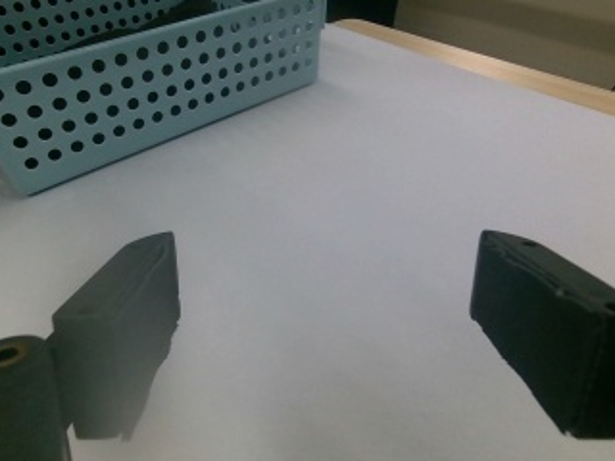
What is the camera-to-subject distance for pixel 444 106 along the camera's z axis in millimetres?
357

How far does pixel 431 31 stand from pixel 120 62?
4.969ft

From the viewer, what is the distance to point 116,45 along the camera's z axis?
0.250 metres

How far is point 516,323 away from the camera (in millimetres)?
85

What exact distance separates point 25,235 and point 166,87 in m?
0.134

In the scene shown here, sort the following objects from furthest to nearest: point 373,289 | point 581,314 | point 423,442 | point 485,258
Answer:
point 373,289
point 423,442
point 485,258
point 581,314

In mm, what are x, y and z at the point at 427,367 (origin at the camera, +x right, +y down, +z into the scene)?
(52, 60, 185)

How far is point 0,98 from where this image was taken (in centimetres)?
22.9

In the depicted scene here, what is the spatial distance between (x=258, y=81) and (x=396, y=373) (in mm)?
258

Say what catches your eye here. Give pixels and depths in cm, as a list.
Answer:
- basket (120, 87): 26.9 cm

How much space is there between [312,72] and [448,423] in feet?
1.018

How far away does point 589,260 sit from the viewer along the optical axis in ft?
0.759

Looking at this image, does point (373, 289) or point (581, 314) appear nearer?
point (581, 314)

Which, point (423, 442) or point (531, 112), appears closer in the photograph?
point (423, 442)

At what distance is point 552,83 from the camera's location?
1.431ft

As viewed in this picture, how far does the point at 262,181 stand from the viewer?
0.283 metres

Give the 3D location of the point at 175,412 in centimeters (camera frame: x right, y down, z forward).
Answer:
(-5.4, 7.5, 17.0)

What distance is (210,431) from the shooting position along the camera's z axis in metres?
0.164
